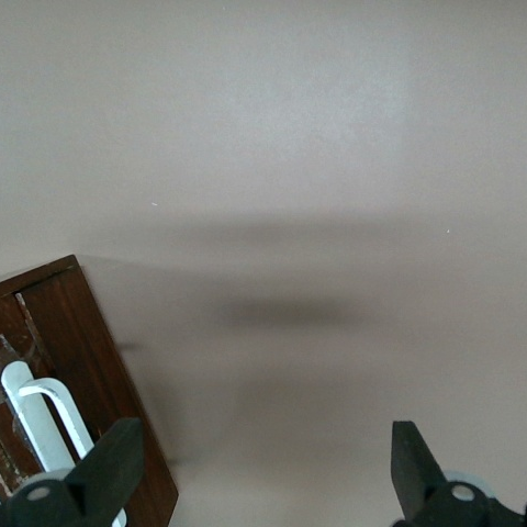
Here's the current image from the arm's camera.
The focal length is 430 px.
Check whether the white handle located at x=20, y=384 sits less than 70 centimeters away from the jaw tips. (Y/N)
Y

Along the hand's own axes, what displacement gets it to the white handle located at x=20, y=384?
left by 21.8 centimeters, down by 7.5 centimeters and forward by 18.3 centimeters

